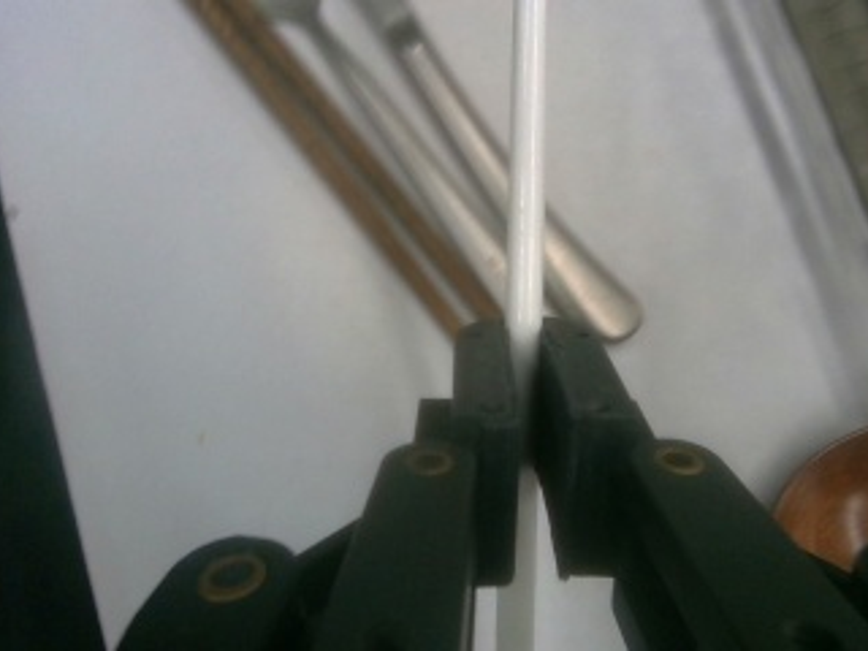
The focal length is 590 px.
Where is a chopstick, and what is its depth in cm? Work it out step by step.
Location: (334, 150)
Edge pixels: (323, 175), (361, 145)
Size in pixels = sqrt((361 - 323)^2 + (175 - 145)^2) = 48 px
Real size ≈ 1.4 cm
Depth = focal length * real size / size in pixels = 590 * 1.4 / 48 = 17.2 cm
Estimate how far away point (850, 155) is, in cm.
18.1
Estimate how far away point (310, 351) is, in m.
0.17
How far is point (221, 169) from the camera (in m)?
0.17
